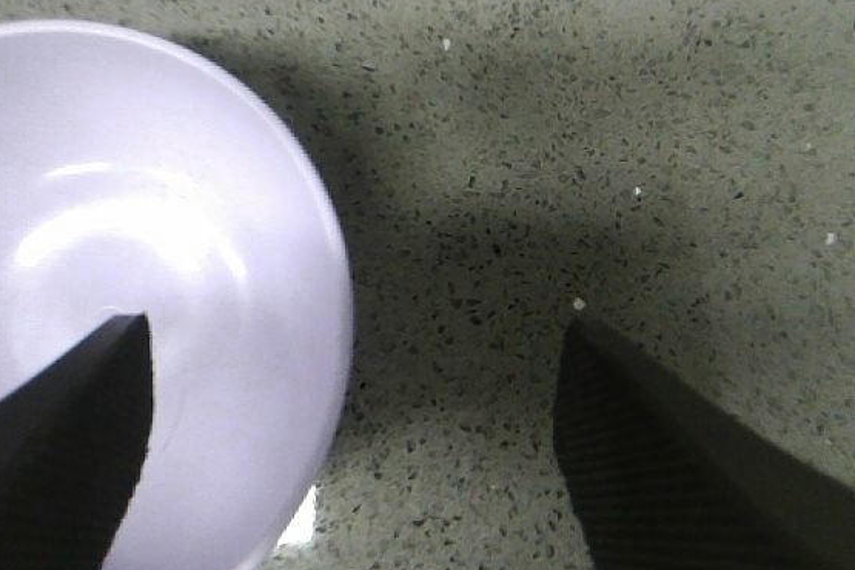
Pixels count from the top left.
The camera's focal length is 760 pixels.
Identify whether the bowl is left or right of the gripper in the image. Reply in plain English.
Left!
how far ahead along the gripper direction is the bowl
Use meters. Roughly is fine. Reply in plain English.
About 0.10 m.
